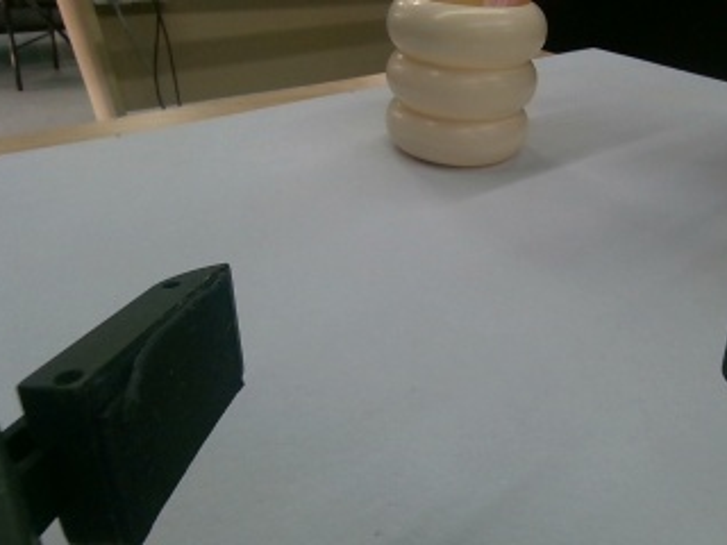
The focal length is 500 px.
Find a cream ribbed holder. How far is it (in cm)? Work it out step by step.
Pixel: (460, 71)
Endpoints: (389, 82), (535, 82)
Size in pixels = 535 - 389 = 146 px
Physical size ≈ 9.5 cm
Distance = focal length · physical size / size in pixels = 500 · 9.5 / 146 = 32.5 cm
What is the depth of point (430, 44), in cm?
29.4
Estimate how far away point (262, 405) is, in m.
0.173
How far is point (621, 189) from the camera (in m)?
0.327
